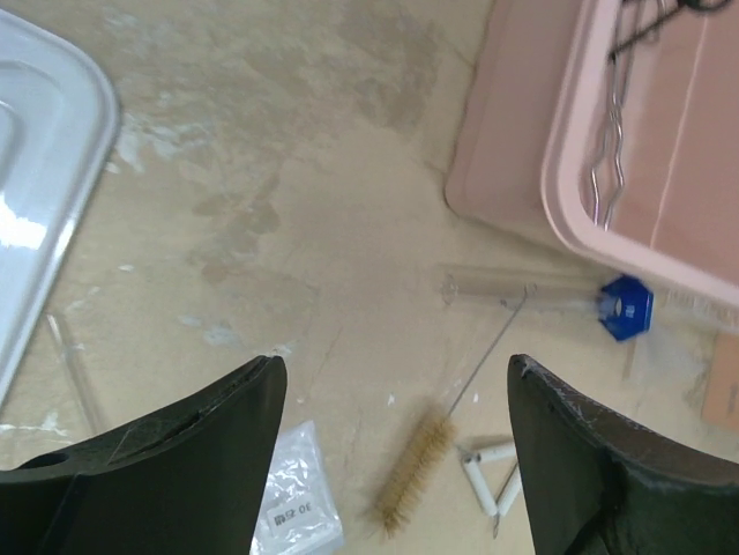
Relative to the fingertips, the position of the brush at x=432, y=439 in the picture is lower.
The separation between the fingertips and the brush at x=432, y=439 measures 23.5cm.
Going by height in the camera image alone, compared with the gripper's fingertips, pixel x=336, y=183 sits higher.
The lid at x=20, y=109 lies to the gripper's left.
